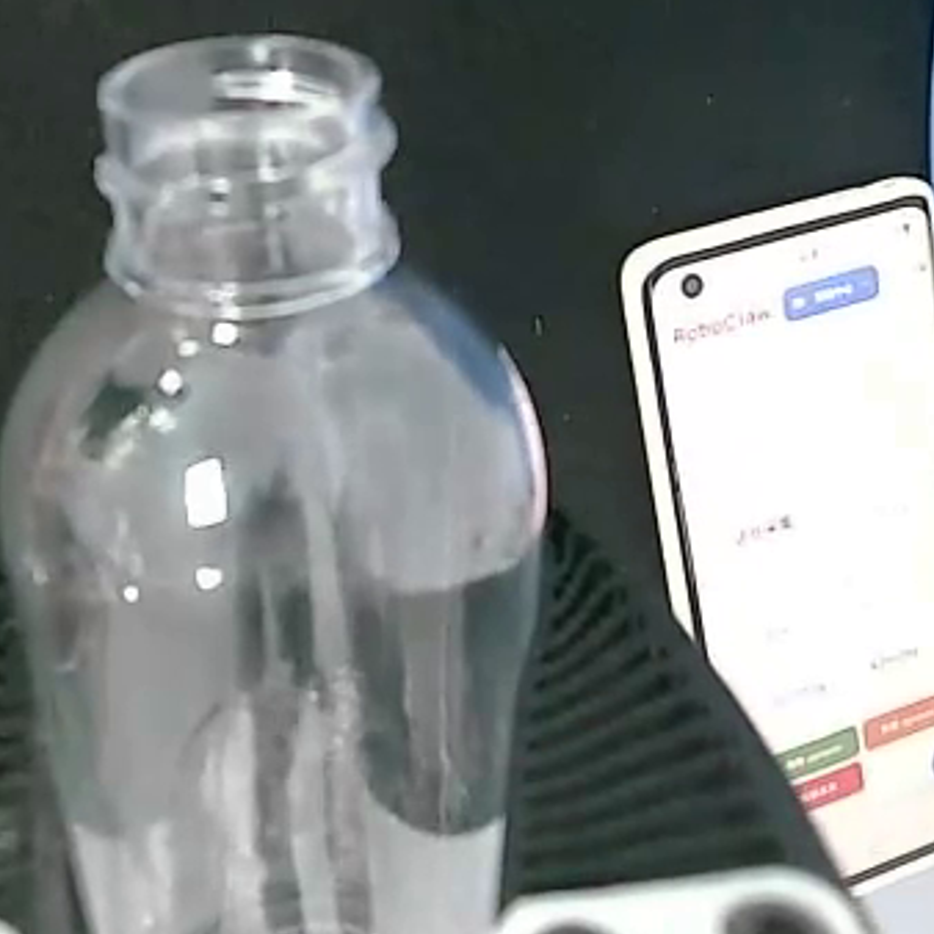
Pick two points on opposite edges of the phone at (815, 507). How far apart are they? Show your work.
True size ≈ 15.7 cm
Opposite edges: (773, 210), (869, 886)
Apparent size = √((869 - 773)² + (886 - 210)²) = 683 px
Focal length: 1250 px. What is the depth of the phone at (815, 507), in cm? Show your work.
Depth = focal length × true size / apparent size = 1250 × 15.7 / 683 = 28.7 cm
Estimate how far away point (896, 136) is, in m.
0.266
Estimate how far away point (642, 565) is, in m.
0.264
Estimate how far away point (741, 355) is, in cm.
26.3
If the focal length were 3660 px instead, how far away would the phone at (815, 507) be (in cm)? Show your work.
Depth = focal length × true size / apparent size = 3660 × 15.7 / 683 = 84.1 cm
